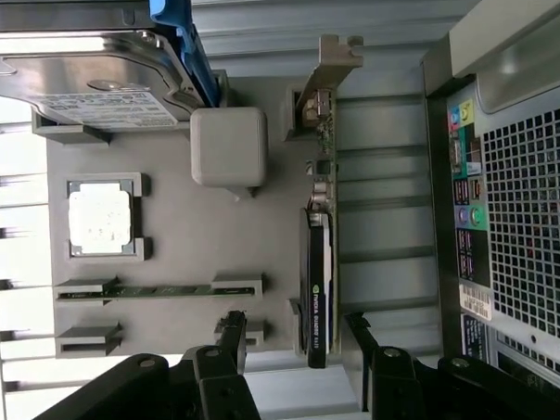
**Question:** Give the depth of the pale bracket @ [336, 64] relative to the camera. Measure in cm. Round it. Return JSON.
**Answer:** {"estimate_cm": 16}

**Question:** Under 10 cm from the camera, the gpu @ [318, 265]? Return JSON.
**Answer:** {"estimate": false}

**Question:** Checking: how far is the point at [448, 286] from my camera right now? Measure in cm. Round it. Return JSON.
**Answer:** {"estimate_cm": 27}

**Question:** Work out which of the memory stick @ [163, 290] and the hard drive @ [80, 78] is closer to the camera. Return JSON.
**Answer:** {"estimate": "hard drive"}

